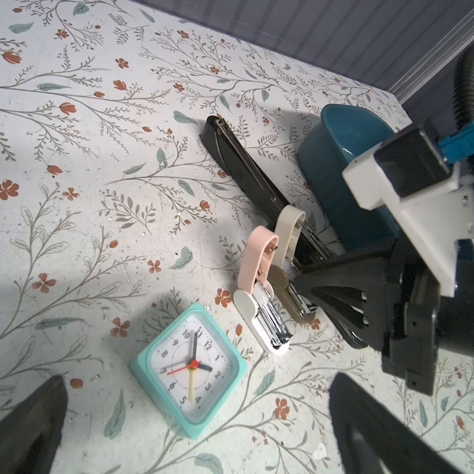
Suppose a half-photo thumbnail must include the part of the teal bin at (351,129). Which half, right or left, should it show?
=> Right
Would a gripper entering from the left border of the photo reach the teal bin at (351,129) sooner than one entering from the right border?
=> No
